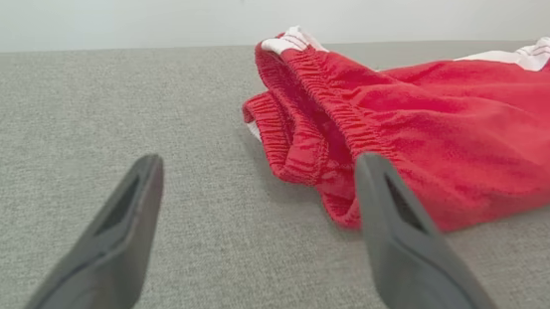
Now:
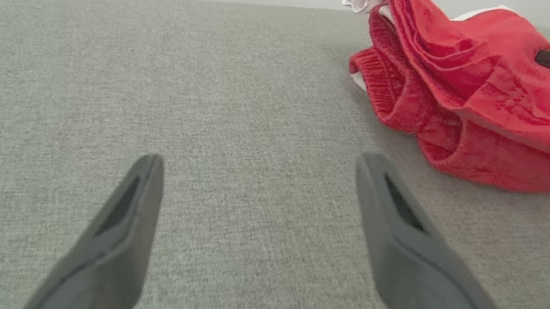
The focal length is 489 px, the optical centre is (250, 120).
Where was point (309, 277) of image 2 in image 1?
out of view
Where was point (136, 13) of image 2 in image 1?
[62, 73]
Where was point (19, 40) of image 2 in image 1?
out of view
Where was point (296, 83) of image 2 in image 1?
[232, 138]
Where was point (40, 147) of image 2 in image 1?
out of view
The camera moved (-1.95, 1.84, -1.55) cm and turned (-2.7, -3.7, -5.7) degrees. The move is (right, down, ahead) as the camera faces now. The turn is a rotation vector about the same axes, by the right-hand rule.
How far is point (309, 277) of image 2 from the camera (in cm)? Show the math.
Same point in image 1: out of view, so can't triangulate
Depth ≈ 17.9 cm
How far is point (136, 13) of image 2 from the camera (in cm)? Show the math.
Same point in image 1: (62, 73)
Lens distortion: small
With the camera's turn undone = (62, 73) rotated by (2.7, 3.7, 5.7) degrees = (103, 34)
Disparity in x = 103 - 136 = -33 px
Pixels from centre = 103 - 250 = -147 px
Depth = (focal length · move right - pixels from centre · move ahead) / disparity = (489 · (-1.95) - (-147) · (-1.55)) / (-33) = (-953.55 - 227.85) / (-33) = -1181.4 / (-33) = 35.8 cm
